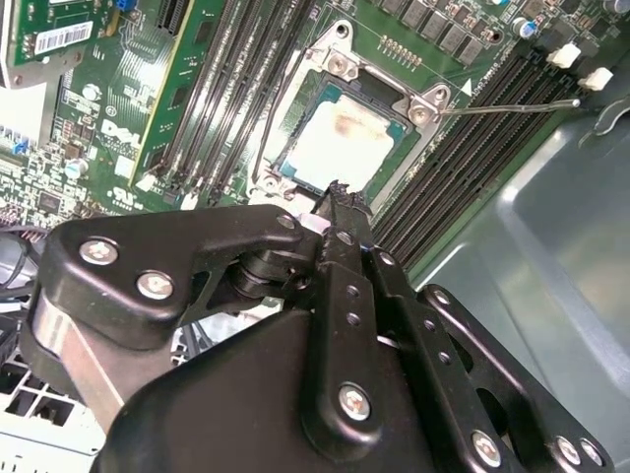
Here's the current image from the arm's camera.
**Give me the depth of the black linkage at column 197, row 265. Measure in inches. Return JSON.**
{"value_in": 3.3}

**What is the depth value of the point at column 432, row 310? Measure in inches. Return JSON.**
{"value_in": 4.0}

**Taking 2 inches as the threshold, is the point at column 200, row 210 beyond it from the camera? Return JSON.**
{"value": true}

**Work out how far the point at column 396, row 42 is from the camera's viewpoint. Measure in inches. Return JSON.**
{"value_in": 6.9}

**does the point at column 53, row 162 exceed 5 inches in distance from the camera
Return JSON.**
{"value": true}

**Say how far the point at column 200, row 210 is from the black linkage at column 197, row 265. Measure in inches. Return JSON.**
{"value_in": 0.7}

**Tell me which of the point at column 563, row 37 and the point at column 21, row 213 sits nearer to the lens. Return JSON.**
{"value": "point at column 563, row 37"}

